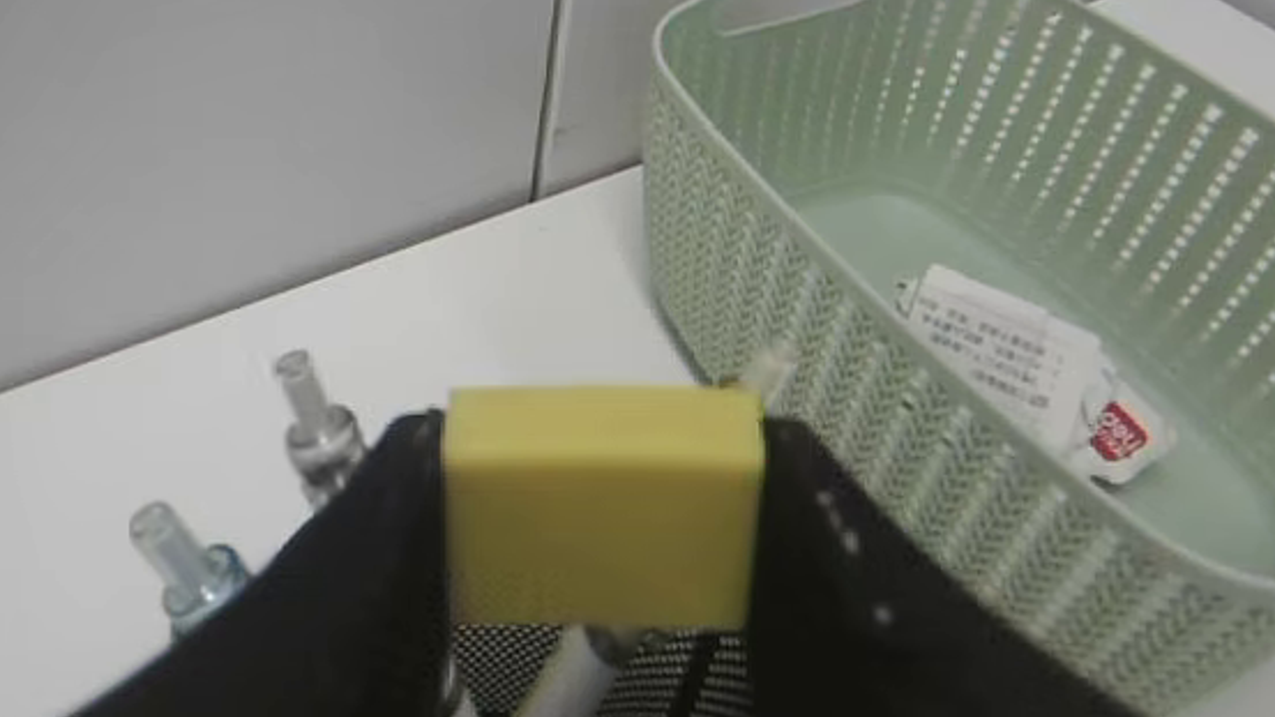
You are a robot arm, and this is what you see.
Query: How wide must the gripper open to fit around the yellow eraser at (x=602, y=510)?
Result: 2.9 cm
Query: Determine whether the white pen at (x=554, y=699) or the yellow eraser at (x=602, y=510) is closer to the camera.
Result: the yellow eraser
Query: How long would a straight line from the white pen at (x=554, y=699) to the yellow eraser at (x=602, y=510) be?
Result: 9.3 cm
